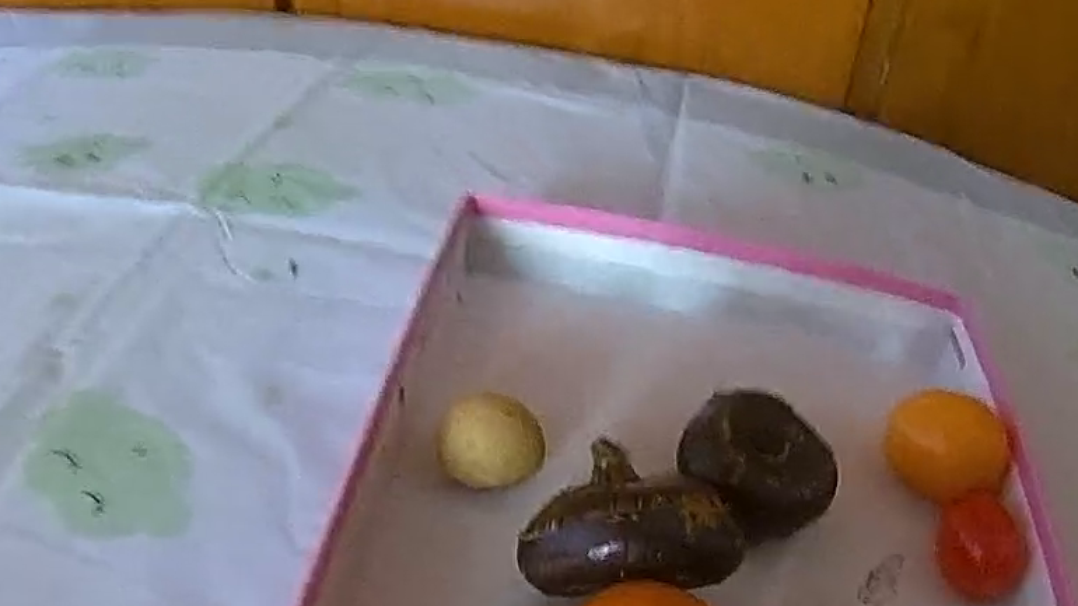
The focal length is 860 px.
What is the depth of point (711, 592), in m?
0.214
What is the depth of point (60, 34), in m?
0.516
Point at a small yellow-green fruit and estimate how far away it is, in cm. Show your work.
Location: (487, 438)
Edges: (438, 441), (545, 441)
Size in the image = 545 - 438 = 107 px
Physical size ≈ 2.8 cm
Distance from the camera = focal length × physical size / size in the image = 860 × 2.8 / 107 = 22.5 cm
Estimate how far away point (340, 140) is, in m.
0.382
